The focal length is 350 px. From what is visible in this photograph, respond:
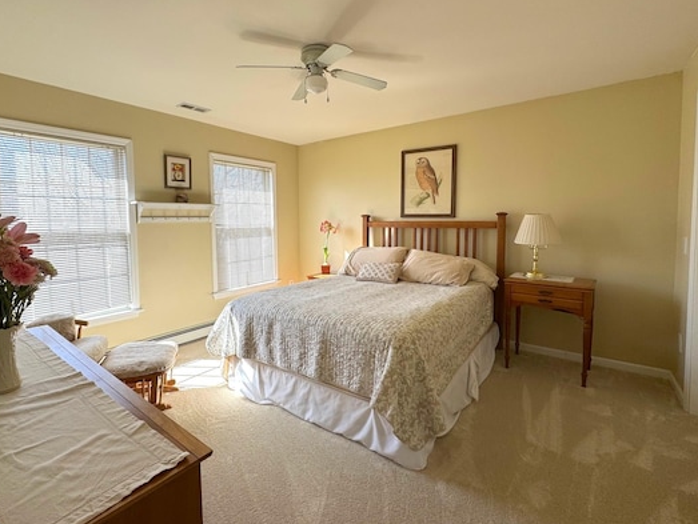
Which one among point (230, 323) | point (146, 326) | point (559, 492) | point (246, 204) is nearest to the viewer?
point (559, 492)

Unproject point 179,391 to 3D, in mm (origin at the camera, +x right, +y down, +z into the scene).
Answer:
(-1332, 999, 2689)

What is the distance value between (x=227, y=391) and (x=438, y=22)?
2.89 meters

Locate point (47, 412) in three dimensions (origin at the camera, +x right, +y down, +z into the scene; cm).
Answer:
(-86, 43, 96)

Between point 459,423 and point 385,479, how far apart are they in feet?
2.37

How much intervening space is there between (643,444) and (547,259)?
1.59m

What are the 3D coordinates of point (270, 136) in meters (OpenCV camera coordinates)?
(-1.04, -1.65, 4.34)

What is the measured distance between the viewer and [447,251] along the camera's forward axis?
3.84 meters

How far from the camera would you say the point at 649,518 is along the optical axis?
172cm

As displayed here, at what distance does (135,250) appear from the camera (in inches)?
126

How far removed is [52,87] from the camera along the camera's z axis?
8.32 ft

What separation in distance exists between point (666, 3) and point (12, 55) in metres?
3.84

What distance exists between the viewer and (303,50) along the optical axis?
208 centimetres

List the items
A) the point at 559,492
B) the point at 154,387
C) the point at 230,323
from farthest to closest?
the point at 230,323, the point at 154,387, the point at 559,492

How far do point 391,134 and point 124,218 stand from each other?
9.85 ft

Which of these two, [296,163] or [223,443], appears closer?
[223,443]

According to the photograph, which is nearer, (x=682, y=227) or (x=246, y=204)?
(x=682, y=227)

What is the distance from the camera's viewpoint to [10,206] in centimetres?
243

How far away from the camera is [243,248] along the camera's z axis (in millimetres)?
4303

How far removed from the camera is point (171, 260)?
11.5ft

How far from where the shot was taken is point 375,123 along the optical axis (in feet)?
12.7

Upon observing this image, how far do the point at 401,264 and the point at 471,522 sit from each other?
2188 millimetres

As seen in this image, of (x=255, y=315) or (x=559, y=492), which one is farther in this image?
(x=255, y=315)
